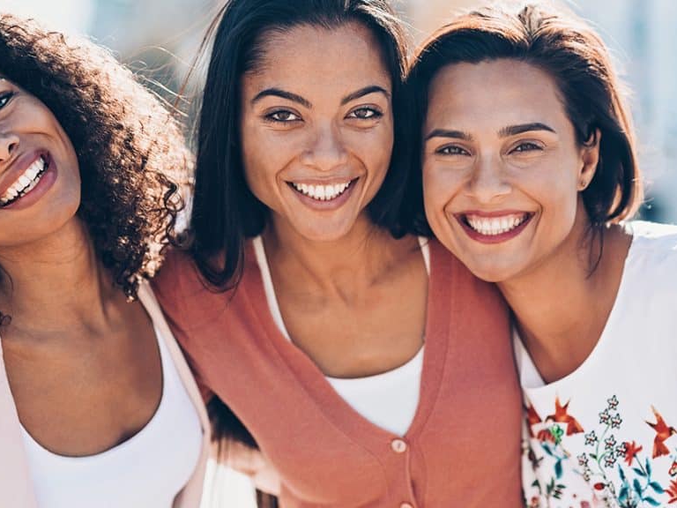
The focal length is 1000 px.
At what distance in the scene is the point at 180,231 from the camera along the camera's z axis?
2893 millimetres

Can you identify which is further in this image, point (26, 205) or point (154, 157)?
point (154, 157)

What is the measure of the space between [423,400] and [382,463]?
0.20 metres

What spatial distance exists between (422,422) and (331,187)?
658 mm

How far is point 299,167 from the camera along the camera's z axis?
2584mm

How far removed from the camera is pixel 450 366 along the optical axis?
2.67 metres

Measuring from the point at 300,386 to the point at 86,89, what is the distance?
38.2 inches

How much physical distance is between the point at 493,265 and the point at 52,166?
1.13m

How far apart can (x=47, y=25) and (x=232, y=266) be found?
82cm

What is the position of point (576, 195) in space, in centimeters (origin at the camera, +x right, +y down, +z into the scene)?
(63, -15, 264)

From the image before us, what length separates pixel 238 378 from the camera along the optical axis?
107 inches

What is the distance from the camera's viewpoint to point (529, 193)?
249cm

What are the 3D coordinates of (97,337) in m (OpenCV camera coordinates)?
(-0.64, 0.22, 2.63)

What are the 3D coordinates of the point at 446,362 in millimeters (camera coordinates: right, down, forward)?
(288, 288, 2671)

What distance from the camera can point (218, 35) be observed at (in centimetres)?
268

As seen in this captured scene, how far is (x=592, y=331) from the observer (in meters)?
2.60

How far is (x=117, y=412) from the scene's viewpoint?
8.36 ft

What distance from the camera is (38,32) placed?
2.53 meters

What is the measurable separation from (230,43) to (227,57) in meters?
0.04

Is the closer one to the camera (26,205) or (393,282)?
(26,205)
